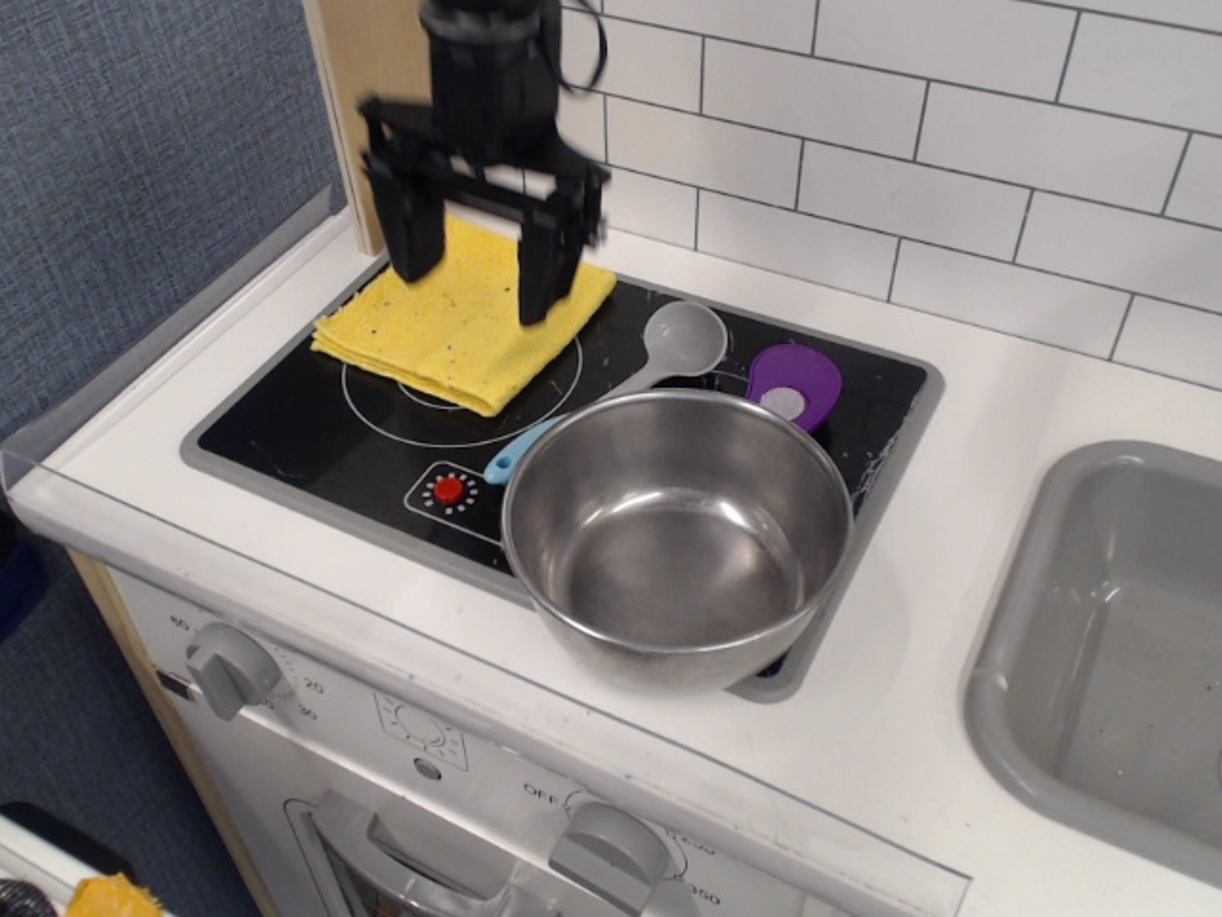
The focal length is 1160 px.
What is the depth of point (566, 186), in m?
0.417
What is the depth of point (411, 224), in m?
0.447
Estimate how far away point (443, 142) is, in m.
0.412
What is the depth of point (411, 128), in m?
0.419
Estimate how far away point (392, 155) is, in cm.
43.2
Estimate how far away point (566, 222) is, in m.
0.409
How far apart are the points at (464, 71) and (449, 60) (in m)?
0.007
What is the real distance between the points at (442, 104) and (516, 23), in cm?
4.0
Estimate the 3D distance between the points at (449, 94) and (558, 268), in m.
0.070
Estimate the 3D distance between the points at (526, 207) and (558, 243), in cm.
2.1
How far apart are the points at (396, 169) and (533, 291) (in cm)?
6.9
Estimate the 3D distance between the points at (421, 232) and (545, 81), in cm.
7.9
